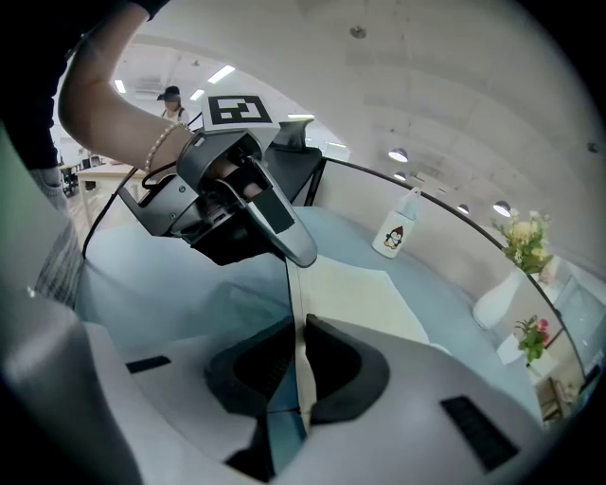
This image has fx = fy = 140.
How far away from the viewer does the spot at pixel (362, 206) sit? 60.0 cm
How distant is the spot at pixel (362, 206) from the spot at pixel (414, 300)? 46.4 cm
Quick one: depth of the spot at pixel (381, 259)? 36.8 cm
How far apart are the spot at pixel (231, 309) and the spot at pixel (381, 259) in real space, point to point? 37.5 cm
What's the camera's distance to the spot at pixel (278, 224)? 12.0 cm
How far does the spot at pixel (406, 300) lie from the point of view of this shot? 23.4 cm
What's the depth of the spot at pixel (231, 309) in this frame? 13.3 cm
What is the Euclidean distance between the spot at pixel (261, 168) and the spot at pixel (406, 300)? 32.0 cm
